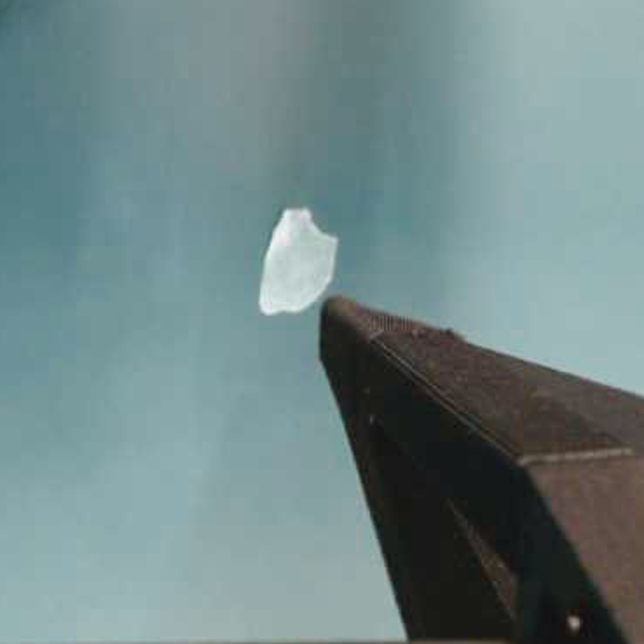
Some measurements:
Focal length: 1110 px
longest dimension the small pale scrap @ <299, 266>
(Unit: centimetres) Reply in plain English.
Physically, the small pale scrap @ <299, 266> is about 1.7 centimetres in length.
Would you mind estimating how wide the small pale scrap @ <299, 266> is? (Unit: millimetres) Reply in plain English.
A grasp on the small pale scrap @ <299, 266> requires a jaw opening of about 12 millimetres.
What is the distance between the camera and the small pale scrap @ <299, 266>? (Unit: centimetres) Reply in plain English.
Along the camera's viewing axis, the small pale scrap @ <299, 266> is 18.7 centimetres out.
